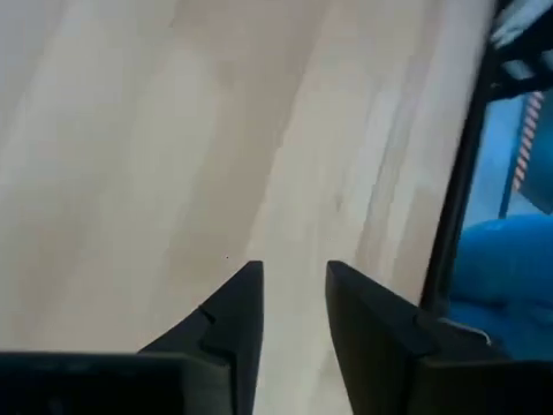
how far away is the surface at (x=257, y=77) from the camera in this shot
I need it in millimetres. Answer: 255 millimetres
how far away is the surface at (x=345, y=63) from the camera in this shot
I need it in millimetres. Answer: 300 millimetres
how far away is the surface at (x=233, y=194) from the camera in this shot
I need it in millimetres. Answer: 246 millimetres
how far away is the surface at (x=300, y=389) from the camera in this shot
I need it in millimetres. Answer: 273 millimetres
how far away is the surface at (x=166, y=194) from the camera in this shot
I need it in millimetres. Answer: 218 millimetres
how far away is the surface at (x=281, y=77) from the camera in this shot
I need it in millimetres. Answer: 265 millimetres
